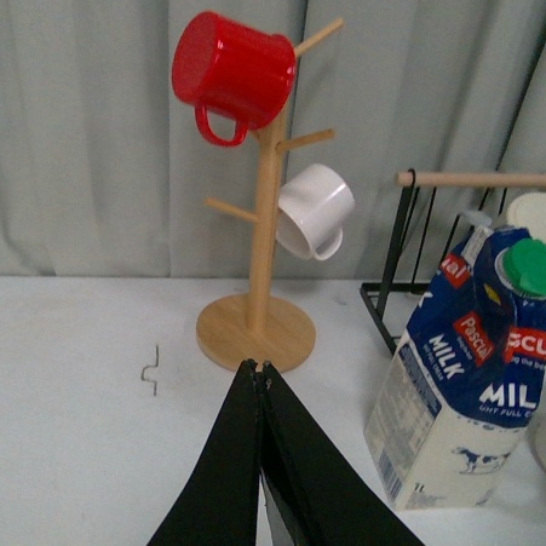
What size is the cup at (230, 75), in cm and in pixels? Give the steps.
Physical span ≈ 8.2 cm
Edge pixels: (209, 140), (247, 27)
Apparent span = sqrt((247 - 209)^2 + (140 - 27)^2) = 119 px
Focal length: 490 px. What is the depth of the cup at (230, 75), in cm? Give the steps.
Depth = focal length * physical span / apparent span = 490 * 8.2 / 119 = 33.8 cm
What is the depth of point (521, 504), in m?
0.351
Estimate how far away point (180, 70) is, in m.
0.355
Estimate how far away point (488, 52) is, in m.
0.446
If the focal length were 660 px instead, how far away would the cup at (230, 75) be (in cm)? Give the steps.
Depth = focal length * physical span / apparent span = 660 * 8.2 / 119 = 45.5 cm
